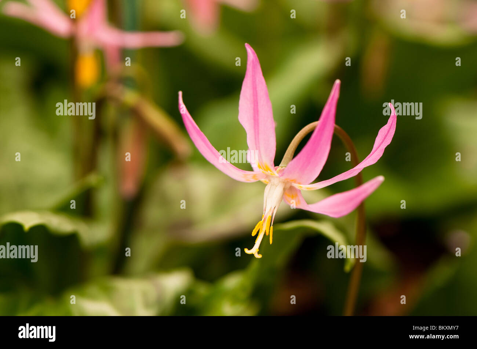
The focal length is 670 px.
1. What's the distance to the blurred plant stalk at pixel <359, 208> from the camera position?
18.9 cm.
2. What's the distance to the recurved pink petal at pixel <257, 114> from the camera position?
16.3 cm.
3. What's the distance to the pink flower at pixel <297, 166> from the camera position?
16.3 cm.
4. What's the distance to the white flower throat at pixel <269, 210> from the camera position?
17.6 cm.
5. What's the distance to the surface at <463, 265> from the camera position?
26.9 cm.
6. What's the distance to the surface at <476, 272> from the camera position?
26.9 cm.
